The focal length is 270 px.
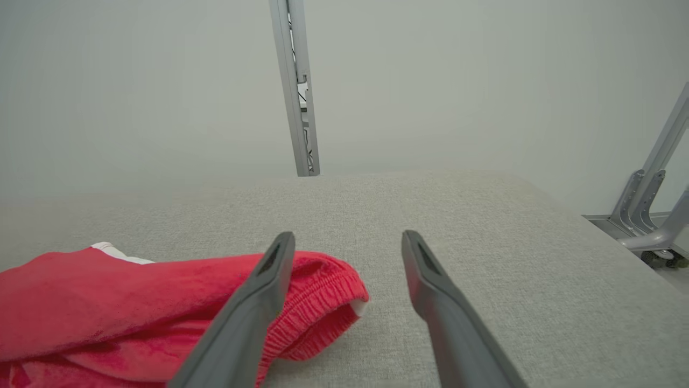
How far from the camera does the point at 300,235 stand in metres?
0.295

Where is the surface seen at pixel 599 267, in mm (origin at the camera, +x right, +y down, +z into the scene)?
(250, 52, 250)

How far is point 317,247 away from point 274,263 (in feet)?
0.630

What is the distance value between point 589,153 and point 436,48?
52.8cm

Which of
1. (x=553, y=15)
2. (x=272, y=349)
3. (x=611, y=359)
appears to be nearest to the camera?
(x=272, y=349)

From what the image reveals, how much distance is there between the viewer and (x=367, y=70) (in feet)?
2.082

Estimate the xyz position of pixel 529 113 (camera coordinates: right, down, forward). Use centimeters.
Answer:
(47.6, -25.8, 66.9)

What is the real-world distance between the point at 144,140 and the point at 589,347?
0.925 metres

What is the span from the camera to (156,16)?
0.563 metres

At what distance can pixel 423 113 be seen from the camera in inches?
26.80

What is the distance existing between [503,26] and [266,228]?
0.680 meters

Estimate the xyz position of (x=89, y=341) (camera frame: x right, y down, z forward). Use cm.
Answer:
(-14.5, 7.3, 14.4)

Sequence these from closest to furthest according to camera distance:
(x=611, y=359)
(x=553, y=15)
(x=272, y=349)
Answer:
(x=272, y=349) → (x=611, y=359) → (x=553, y=15)

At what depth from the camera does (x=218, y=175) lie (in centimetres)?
75.1

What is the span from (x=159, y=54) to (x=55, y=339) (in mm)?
689

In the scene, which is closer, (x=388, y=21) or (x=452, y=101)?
(x=388, y=21)

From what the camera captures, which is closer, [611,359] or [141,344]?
[141,344]

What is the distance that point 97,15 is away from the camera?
0.553 metres

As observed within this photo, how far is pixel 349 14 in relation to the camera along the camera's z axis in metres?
0.578

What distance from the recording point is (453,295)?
0.075 m

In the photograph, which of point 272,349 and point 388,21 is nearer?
point 272,349

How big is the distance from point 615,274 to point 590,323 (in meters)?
0.085

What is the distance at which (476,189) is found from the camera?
1.315 feet
